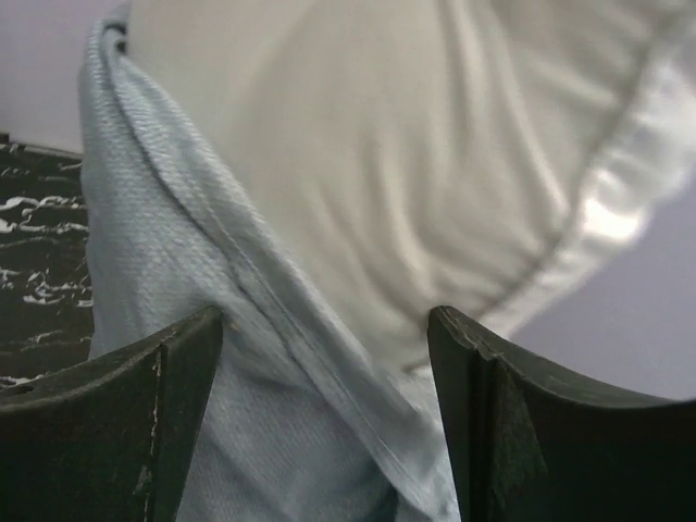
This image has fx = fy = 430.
> I'd like to know which is nearer the camera: the pillow located at 381,143 or pixel 218,284.
The pillow located at 381,143
> Does pixel 566,78 lie farther from the camera than pixel 281,251? True or false?
False
> Who's closer to the camera, pixel 536,51 or pixel 193,78?
Pixel 536,51
> 300 millimetres — is pixel 324,172 closer than that to the camera? True or false?
True
